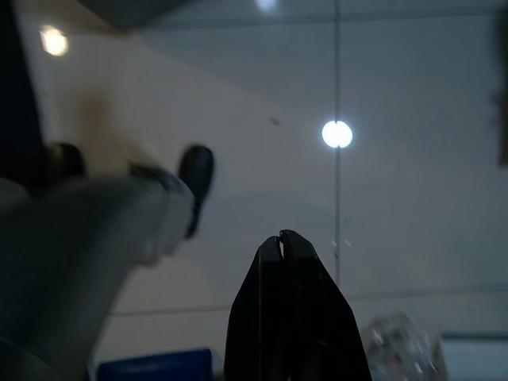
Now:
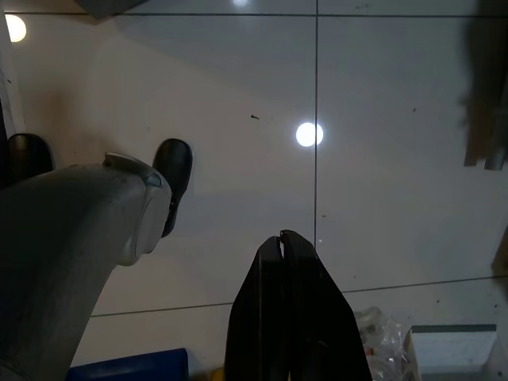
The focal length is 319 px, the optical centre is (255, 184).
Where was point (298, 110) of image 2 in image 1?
[320, 114]
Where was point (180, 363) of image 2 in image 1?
[205, 362]
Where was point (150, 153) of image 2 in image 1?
[174, 159]
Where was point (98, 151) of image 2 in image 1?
[127, 157]
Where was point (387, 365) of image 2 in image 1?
[414, 374]
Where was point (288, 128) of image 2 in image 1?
[310, 132]
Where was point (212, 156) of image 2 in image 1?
[235, 161]
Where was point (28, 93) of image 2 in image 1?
[63, 104]
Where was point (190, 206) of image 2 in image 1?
[214, 210]
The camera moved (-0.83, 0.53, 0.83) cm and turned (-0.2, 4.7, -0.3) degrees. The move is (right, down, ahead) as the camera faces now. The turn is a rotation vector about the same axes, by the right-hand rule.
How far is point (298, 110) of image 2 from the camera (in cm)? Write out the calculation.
In image 1: (320, 114)
Lens distortion: small
With the camera's turn undone = (320, 114) rotated by (0.2, -4.7, 0.3) degrees = (294, 114)
Parallax in x = 294 - 298 = -4 px, too small to triangulate
Depth ≈ 63.0 cm
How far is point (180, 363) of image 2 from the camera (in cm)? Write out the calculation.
In image 1: (205, 362)
Lens distortion: small
With the camera's turn undone = (205, 362) rotated by (0.2, -4.7, 0.3) degrees = (177, 363)
Parallax in x = 177 - 180 = -3 px, too small to triangulate
Depth ≈ 71.0 cm
